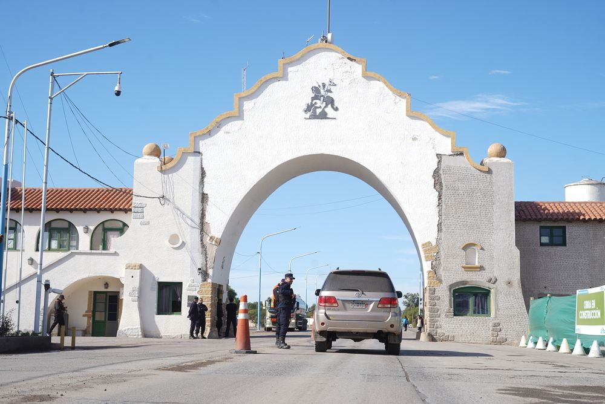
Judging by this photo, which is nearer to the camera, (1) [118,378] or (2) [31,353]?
(1) [118,378]

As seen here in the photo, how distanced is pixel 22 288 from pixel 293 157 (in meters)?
13.7

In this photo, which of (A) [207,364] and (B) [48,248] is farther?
(B) [48,248]

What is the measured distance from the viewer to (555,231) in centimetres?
3219

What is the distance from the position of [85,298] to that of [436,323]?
54.9 ft

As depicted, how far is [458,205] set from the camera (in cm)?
3014

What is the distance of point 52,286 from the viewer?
32844mm

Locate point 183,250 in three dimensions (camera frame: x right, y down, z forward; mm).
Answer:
(-5113, 2058, 30906)

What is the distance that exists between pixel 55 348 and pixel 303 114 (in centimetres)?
1592

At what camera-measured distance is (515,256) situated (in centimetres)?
2989

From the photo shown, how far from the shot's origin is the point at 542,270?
1257 inches

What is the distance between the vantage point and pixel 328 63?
31.4 meters

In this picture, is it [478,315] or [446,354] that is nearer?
[446,354]

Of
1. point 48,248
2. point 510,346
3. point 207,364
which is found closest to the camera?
point 207,364

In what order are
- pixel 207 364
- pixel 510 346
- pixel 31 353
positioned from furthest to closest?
pixel 510 346 > pixel 31 353 > pixel 207 364

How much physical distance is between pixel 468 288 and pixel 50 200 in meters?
19.8

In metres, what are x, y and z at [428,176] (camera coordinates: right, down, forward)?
(5.32, -1.06, 30.45)

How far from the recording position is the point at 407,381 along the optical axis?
10477mm

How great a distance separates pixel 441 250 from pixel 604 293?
10.5m

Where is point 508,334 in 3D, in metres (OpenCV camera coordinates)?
(8.37, 5.37, 29.33)

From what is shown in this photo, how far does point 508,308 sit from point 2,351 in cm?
2015

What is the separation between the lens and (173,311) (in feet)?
102

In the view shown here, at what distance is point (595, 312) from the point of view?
20.2m
